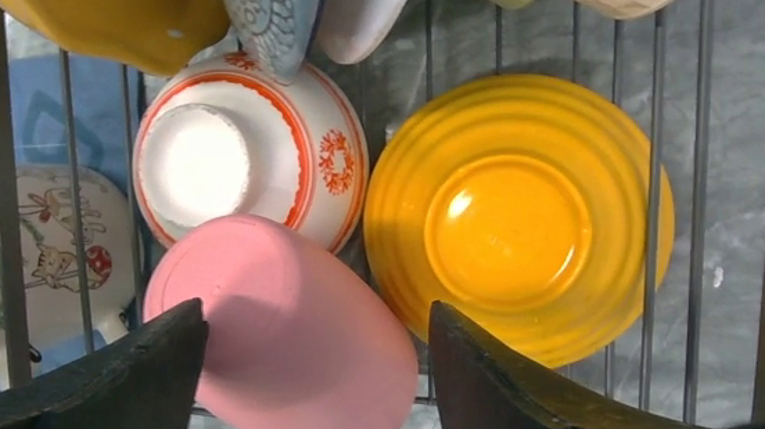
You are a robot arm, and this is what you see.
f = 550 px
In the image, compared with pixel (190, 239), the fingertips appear lower.
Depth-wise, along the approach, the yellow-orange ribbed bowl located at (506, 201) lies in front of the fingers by 52 millimeters.
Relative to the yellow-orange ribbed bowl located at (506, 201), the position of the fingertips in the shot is lower.
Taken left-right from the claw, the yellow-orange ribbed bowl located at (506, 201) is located 65 millimeters to the right.
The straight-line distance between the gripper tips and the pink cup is 24 millimeters.
